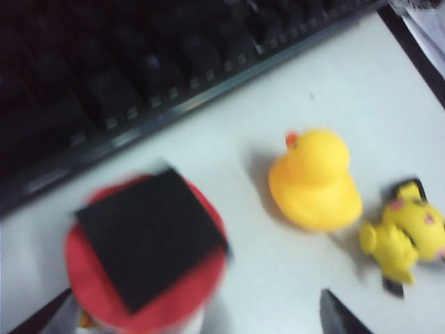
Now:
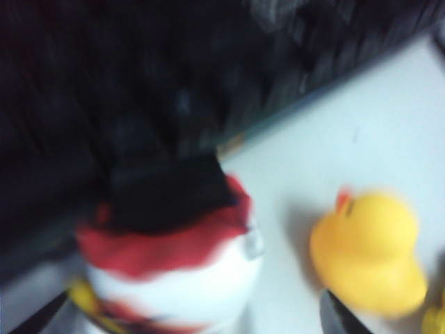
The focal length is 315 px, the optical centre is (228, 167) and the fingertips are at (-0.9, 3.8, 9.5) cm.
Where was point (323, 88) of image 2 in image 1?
[279, 49]
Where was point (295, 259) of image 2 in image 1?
[257, 195]
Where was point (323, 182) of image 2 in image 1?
[282, 131]
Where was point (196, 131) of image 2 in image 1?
[165, 83]
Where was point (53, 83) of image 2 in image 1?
[43, 45]
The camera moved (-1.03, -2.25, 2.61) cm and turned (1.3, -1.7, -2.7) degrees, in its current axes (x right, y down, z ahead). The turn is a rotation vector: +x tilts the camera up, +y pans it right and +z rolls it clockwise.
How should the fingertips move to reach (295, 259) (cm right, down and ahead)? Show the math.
Same point in image 1: (257, 195)
Lens distortion: small
With the camera's turn undone = (257, 195) rotated by (-1.3, 1.7, 2.7) degrees = (265, 204)
Parallax in y = 204 − 259 = -55 px
Pixels from centre = 204 − 167 = 37 px
Depth = (focal length × move down − pixels from centre × move ahead) / parallax = (315 × (-2.25) − 37 × 2.61) / (-55) = (-708.75 − 96.57) / (-55) = -805.32 / (-55) = 14.6 cm
Right of the camera = (x − centre x) × depth / focal length = (295 − 228) × 14.6 / 315 = 3.1 cm
Down from the camera = (y − centre y) × depth / focal length = (259 − 167) × 14.6 / 315 = 4.3 cm
Offset = (right, down, depth) − fingertips = (3.1, 4.3, 14.6) − (-0.9, 3.8, 9.5) = (4.0, 0.5, 5.1) cm
Between the fingers? no
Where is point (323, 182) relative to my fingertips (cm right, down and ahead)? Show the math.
Same point in image 1: (282, 131)
Lens distortion: small
With the camera's turn undone = (282, 131) rotated by (-1.3, 1.7, 2.7) degrees = (293, 141)
Parallax in y = 141 − 182 = -41 px
Pixels from centre = 141 − 167 = -26 px
Depth = (focal length × move down − pixels from centre × move ahead) / parallax = (315 × (-2.25) − (-26) × 2.61) / (-41) = (-708.75 − (-67.86)) / (-41) = -640.89 / (-41) = 15.6 cm
Right of the camera = (x − centre x) × depth / focal length = (323 − 228) × 15.6 / 315 = 4.7 cm
Down from the camera = (y − centre y) × depth / focal length = (182 − 167) × 15.6 / 315 = 0.7 cm
Offset = (right, down, depth) − fingertips = (4.7, 0.7, 15.6) − (-0.9, 3.8, 9.5) = (5.6, -3.1, 6.1) cm
Between the fingers? no
